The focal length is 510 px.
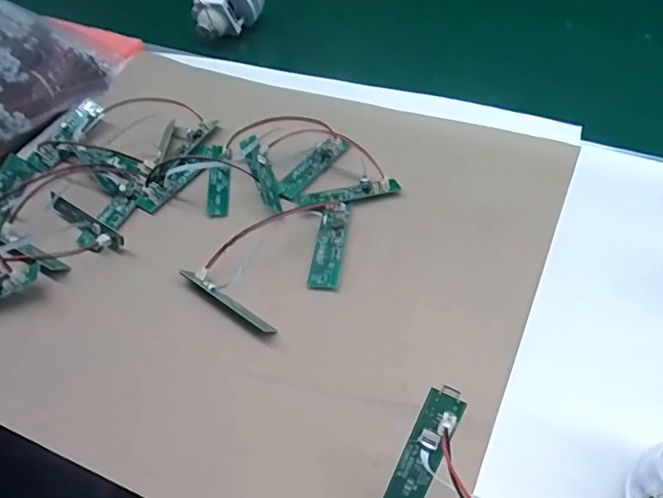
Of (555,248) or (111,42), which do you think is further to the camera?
(111,42)

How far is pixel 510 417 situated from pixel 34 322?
0.338 metres

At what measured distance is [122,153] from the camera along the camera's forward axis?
1.499 feet

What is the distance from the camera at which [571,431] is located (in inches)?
11.46

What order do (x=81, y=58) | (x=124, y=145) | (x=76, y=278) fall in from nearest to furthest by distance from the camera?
(x=76, y=278) < (x=124, y=145) < (x=81, y=58)

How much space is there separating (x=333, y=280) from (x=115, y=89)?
0.351 meters

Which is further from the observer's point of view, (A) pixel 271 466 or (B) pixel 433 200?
(B) pixel 433 200

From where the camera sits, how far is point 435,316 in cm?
33.8

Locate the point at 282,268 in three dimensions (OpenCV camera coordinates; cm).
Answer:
(-3.5, 1.4, 35.9)

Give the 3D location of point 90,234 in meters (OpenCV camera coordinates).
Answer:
(-0.189, -0.011, 0.396)

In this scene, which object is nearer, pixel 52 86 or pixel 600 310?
pixel 600 310

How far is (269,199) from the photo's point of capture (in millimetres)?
393

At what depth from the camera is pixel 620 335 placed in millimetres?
326

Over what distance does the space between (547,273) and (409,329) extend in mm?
104

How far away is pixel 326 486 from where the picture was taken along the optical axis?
0.951 feet

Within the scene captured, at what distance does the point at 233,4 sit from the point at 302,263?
1.251 feet

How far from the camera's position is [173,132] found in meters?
0.474

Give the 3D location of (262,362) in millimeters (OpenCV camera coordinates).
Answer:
(-44, 74, 327)

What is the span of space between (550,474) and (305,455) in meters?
0.137

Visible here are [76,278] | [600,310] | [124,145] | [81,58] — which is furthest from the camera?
[81,58]

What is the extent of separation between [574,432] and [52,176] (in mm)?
420

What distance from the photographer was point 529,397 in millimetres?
300

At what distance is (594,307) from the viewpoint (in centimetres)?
33.6
